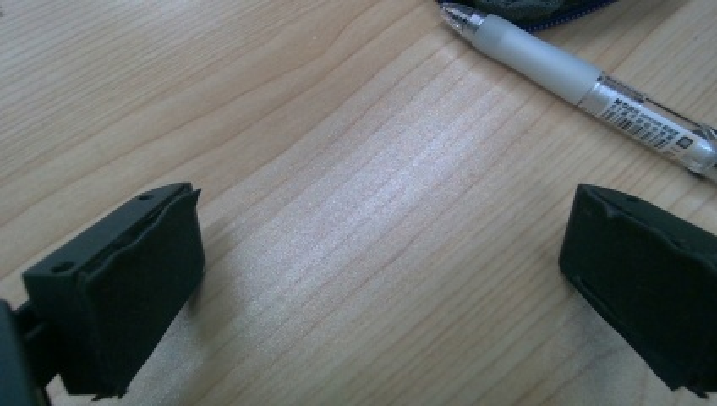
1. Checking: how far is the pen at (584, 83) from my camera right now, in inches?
Roughly 4.4 inches.
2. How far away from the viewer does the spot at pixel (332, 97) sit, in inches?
Roughly 4.6 inches.
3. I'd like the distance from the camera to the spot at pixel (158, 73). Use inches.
Roughly 4.8 inches.
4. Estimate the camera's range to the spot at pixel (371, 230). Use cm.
Roughly 10.1 centimetres.
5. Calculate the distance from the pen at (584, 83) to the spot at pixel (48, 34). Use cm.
Roughly 17.9 centimetres.
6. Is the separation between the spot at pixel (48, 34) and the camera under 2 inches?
No.
